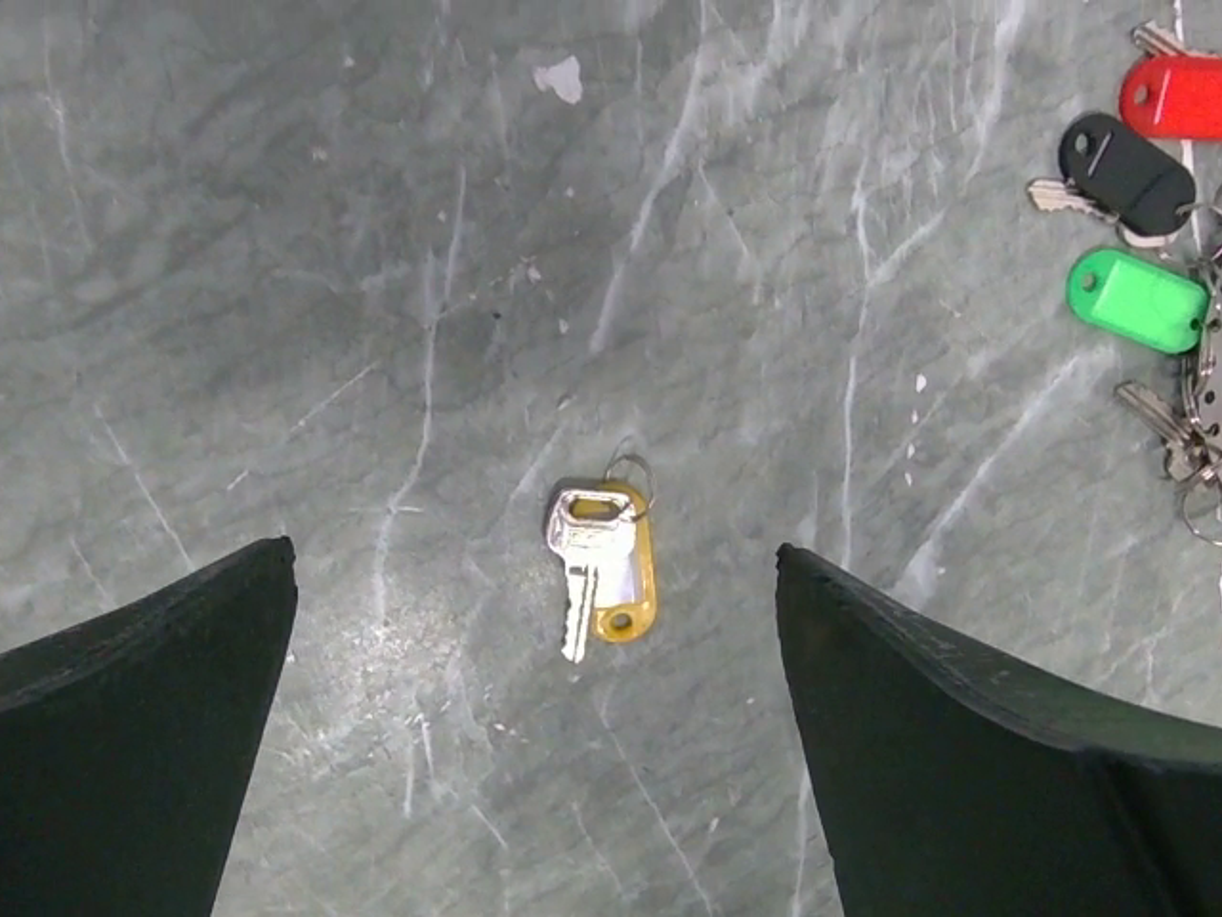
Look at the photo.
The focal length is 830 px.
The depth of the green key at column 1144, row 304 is 250 mm.
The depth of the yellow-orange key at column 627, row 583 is 241 mm.
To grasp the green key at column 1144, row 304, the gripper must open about 22 mm.
